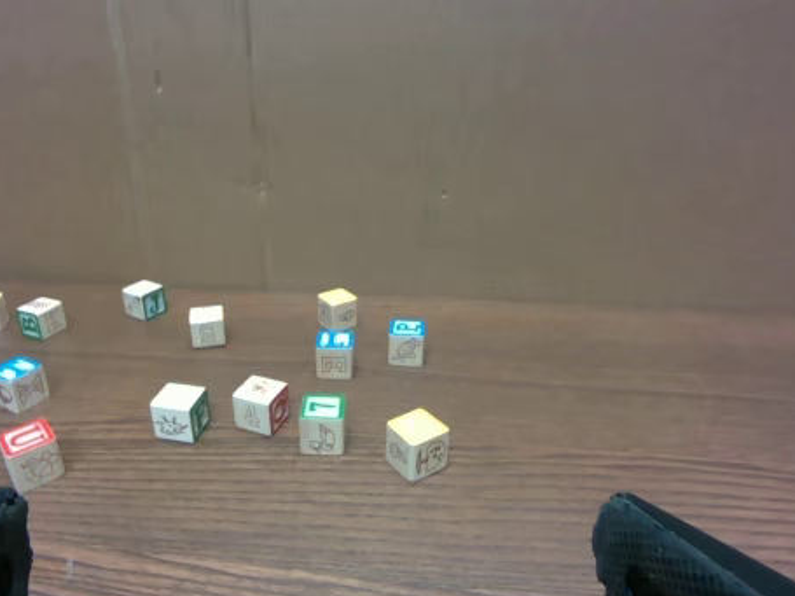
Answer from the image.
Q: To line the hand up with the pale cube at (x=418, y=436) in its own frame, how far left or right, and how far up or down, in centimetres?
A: right by 5.7, then down by 14.8
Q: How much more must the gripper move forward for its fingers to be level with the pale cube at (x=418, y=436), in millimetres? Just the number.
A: 222
